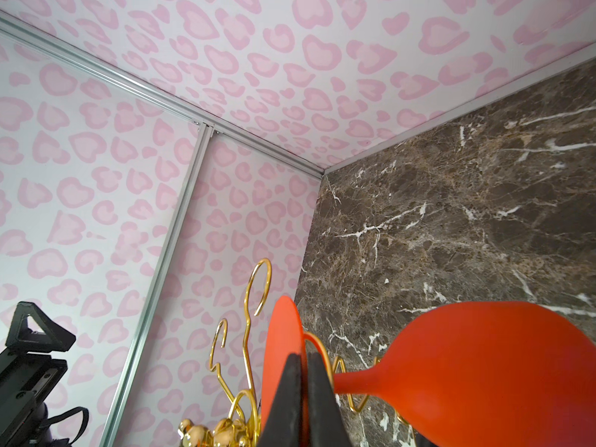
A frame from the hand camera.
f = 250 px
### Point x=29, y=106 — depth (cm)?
around 60.8 cm

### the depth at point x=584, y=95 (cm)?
around 29.2 cm

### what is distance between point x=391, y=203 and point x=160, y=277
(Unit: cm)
around 61.4 cm

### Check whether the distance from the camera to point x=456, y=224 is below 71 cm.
yep

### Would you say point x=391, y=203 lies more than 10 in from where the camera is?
yep

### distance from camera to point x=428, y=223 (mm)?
around 435 mm

